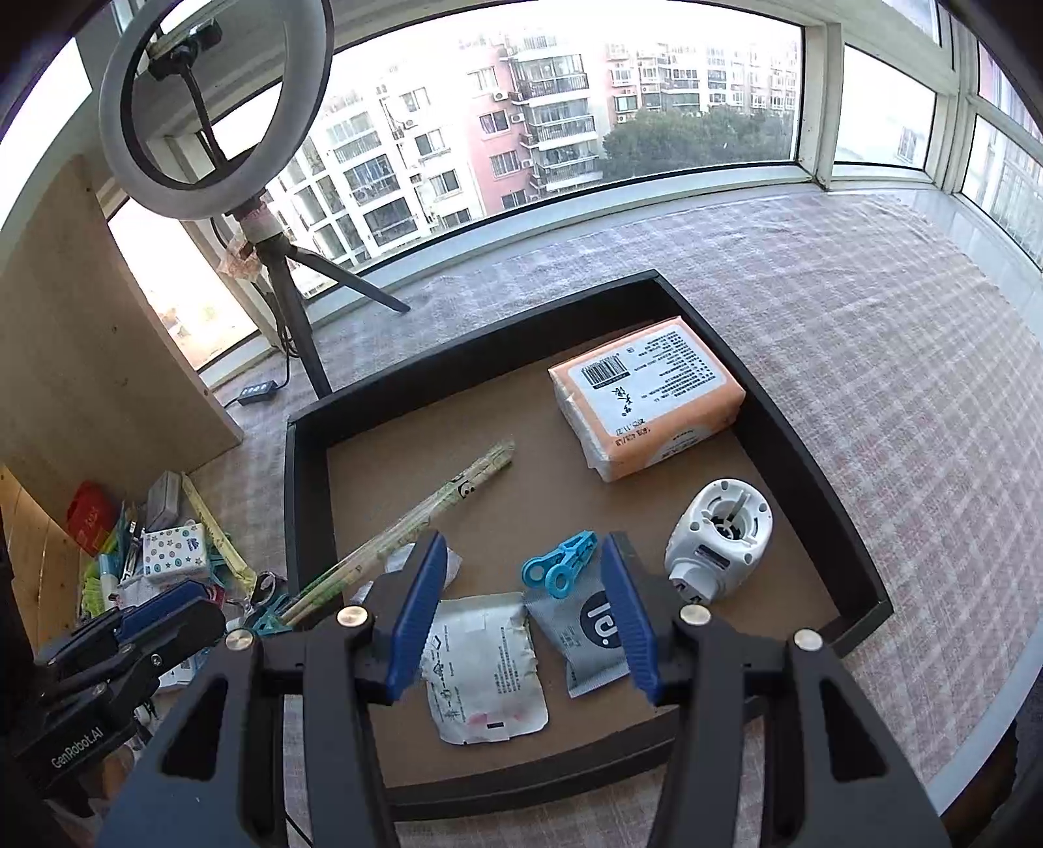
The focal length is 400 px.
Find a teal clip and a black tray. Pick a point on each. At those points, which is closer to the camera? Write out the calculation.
Teal clip: at (555, 569), depth ≈ 21.5 cm
Black tray: at (538, 334), depth ≈ 32.5 cm
Depths: 21.5 < 32.5
Answer: teal clip
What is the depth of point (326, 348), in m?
0.429
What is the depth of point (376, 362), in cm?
39.3
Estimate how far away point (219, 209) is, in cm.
21.7
